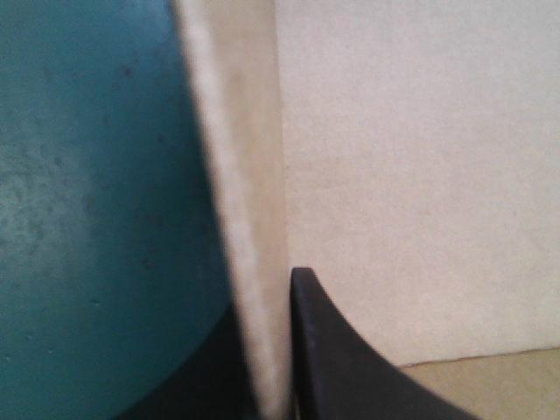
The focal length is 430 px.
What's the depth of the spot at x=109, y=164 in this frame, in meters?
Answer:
0.166 meters
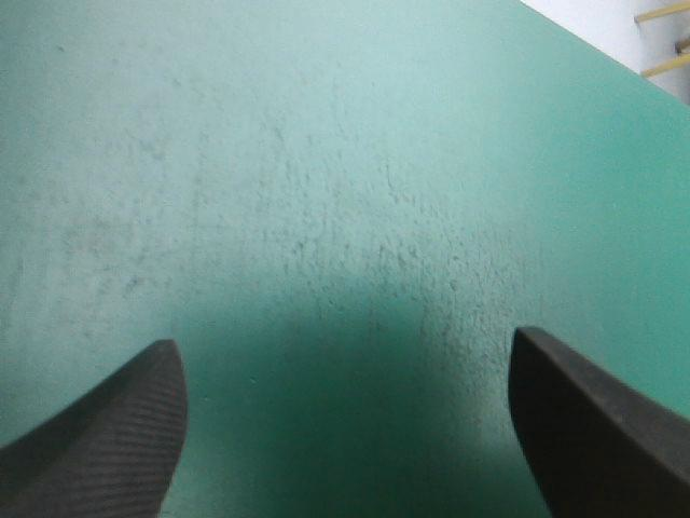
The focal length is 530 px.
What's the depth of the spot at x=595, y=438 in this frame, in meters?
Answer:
0.085 meters
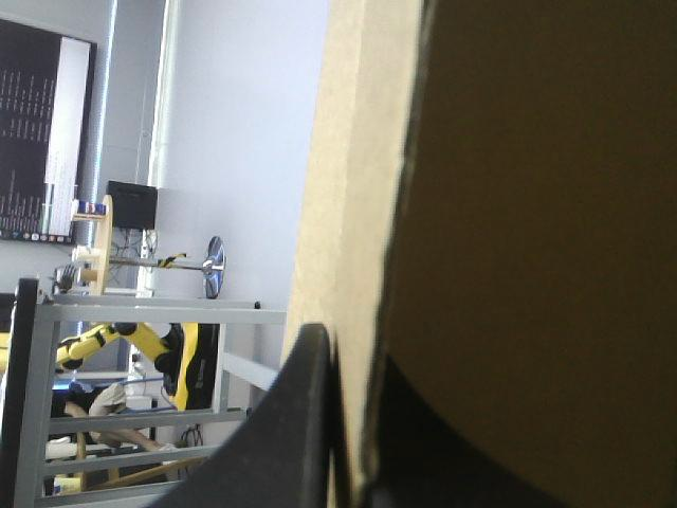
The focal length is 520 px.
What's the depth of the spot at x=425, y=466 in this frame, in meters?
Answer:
0.066 meters
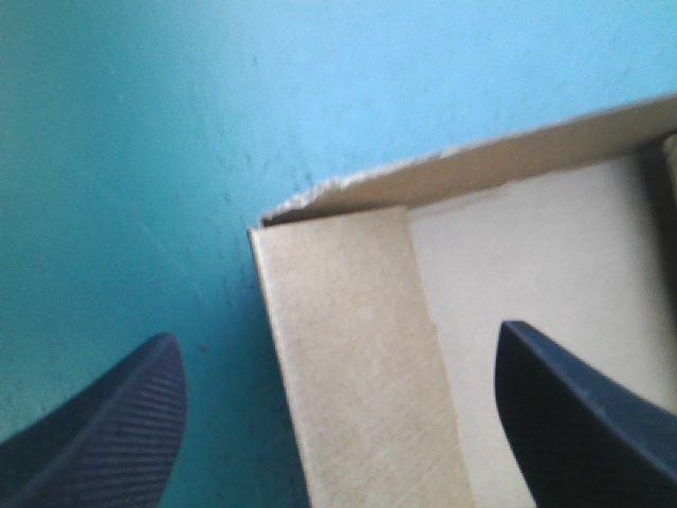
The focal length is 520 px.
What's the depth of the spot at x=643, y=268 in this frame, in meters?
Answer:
0.268 meters
